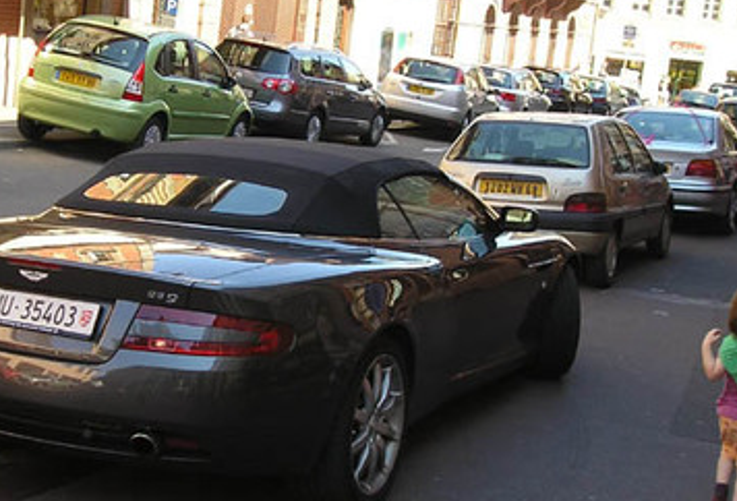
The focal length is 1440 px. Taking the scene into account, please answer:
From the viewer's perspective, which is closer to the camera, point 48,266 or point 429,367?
point 48,266

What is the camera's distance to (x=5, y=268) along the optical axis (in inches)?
203

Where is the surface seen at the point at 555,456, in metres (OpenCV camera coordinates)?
(0.87, 0.96, 6.82)

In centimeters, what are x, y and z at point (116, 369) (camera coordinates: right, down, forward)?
(-86, 41, 491)

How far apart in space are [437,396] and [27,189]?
8.57 metres

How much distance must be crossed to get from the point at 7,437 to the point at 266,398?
991 millimetres

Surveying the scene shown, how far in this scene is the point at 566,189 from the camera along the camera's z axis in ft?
39.6

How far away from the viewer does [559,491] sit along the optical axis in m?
6.27

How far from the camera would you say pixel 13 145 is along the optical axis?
58.9ft

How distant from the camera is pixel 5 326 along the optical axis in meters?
5.11

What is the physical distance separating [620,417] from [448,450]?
142 centimetres

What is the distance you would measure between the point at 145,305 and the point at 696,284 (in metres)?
9.08

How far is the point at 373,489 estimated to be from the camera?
5.69 metres

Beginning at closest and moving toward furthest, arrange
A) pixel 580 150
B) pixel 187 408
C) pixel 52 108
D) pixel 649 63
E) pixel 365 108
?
1. pixel 187 408
2. pixel 580 150
3. pixel 52 108
4. pixel 365 108
5. pixel 649 63

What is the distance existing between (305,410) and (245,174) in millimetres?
1433

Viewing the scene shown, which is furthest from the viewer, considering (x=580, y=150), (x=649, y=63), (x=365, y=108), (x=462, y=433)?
(x=649, y=63)

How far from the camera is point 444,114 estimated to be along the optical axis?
2999 cm

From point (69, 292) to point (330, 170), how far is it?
62.8 inches

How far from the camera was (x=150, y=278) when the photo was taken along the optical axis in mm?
4995

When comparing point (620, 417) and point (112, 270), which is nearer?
point (112, 270)

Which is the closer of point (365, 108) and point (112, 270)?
point (112, 270)

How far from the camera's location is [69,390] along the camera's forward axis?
494 cm

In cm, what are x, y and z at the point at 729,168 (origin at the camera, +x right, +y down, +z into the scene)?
(427, -97, 1726)
